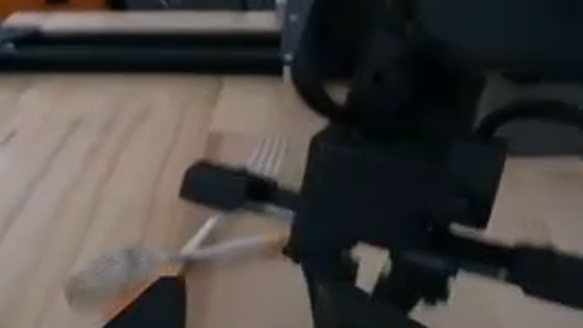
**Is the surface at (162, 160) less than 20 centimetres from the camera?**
No.

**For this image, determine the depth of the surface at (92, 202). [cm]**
47.1 centimetres.

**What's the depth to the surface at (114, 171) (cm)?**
50.8 centimetres.

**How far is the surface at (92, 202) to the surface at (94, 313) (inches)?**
4.5 inches.

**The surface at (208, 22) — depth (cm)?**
77.0 centimetres.

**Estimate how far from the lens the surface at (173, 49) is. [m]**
0.691 metres.

